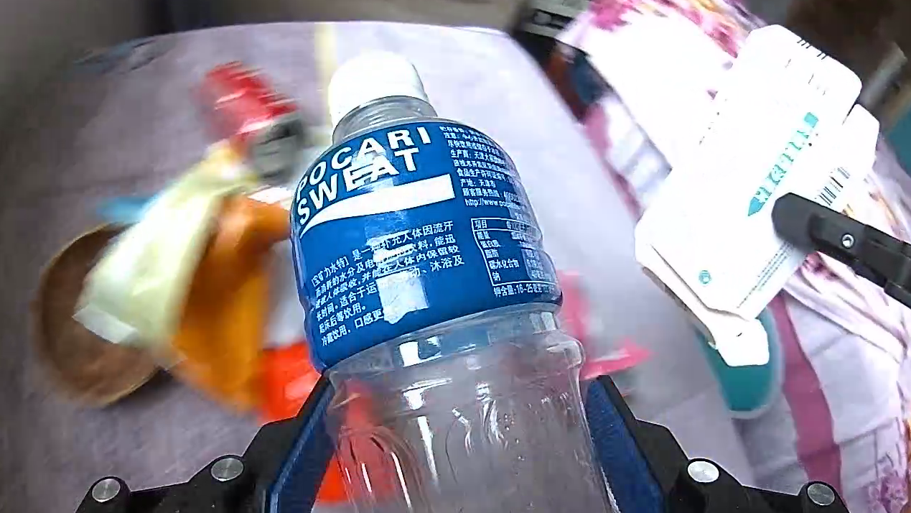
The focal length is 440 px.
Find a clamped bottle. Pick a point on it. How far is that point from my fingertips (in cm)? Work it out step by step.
Where the fingertips would meet: at (461, 388), depth: about 13.1 cm
Clamped bottle: at (446, 351), depth: about 8.5 cm
Forward = object depth - fingertip depth = 8.5 - 13.1 = -4.6 cm
Right of the fingertips: about -0.3 cm
Down from the fingertips: about -2.0 cm
Straight-line distance = sqrt(forward^2 + right^2 + down^2) = sqrt((-4.6)^2 + (-0.3)^2 + (-2.0)^2) = 5.0 cm
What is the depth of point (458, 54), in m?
0.46
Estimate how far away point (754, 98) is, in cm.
15.7
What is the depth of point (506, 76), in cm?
46.3
